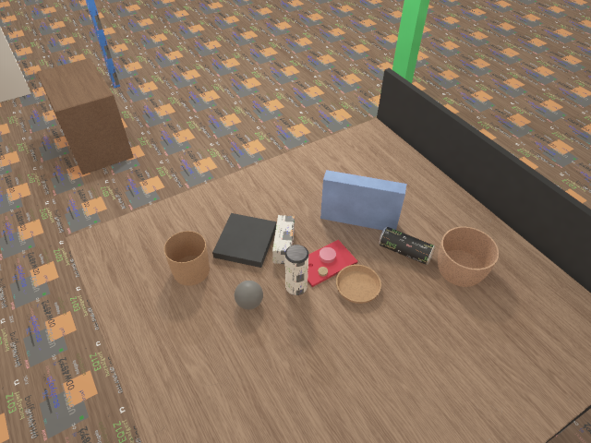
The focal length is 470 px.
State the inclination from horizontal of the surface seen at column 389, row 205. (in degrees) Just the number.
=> 90
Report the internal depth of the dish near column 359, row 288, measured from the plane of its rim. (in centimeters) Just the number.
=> 1.5
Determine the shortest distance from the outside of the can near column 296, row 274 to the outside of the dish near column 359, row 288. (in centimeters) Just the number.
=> 6.8
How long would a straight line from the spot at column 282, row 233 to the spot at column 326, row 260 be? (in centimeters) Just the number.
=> 13.0
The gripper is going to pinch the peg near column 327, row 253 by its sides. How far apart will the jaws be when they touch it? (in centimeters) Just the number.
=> 4.2
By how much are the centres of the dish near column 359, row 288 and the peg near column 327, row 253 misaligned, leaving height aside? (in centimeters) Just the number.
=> 11.2
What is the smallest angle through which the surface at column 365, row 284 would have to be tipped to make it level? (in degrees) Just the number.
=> 0
